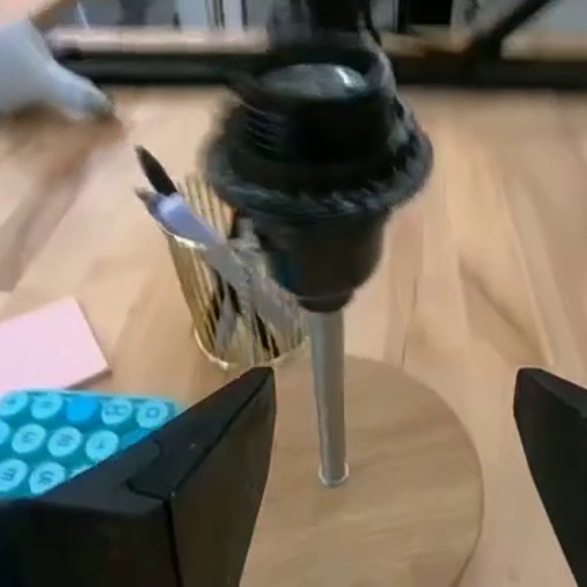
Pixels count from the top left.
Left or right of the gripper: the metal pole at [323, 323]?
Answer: Left
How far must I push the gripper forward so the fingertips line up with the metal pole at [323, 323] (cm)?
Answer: 4.8 cm
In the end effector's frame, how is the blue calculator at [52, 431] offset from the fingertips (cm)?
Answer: Left: 16.3 cm, down: 10.2 cm, forward: 13.4 cm
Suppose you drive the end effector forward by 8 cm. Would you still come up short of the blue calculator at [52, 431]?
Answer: Yes
